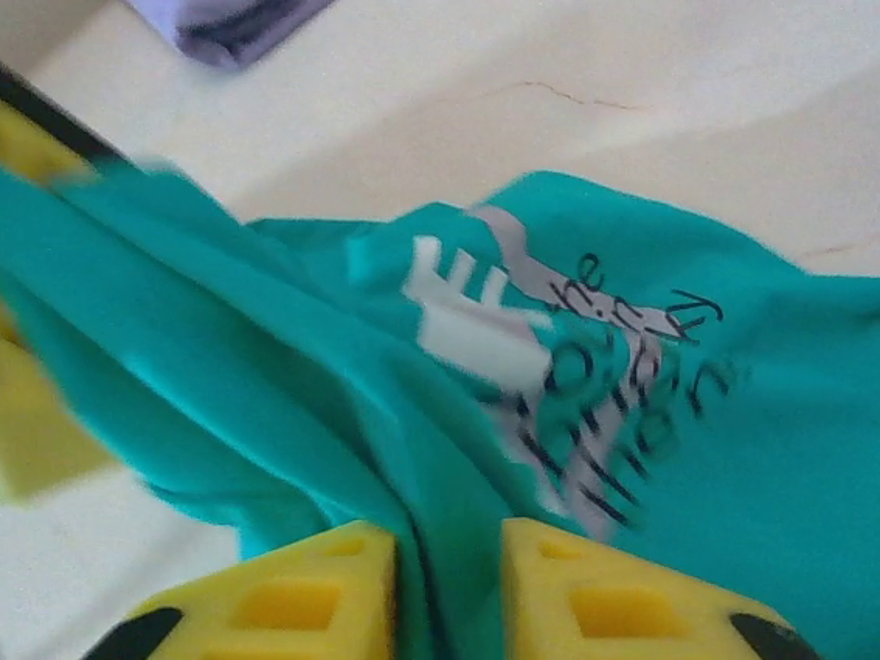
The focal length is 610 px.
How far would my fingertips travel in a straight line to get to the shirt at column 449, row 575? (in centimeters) approximately 1.2cm
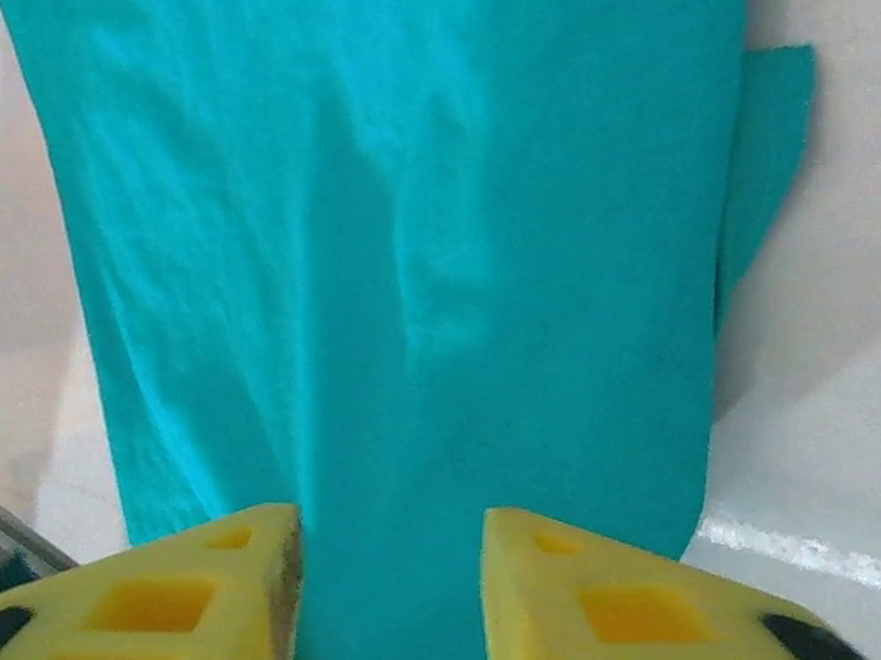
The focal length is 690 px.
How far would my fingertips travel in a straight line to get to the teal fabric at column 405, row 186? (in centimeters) approximately 13.0cm
